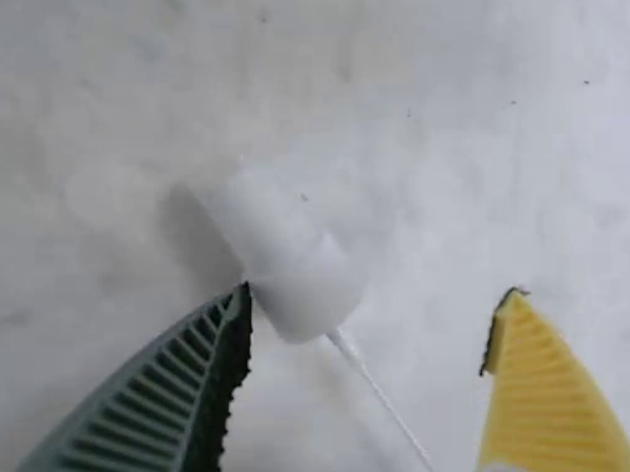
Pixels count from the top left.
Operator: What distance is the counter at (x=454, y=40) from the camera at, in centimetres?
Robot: 18.3 centimetres
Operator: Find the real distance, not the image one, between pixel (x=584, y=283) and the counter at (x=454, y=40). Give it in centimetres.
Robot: 11.0 centimetres
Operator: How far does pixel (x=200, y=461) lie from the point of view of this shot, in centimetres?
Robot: 9.2 centimetres
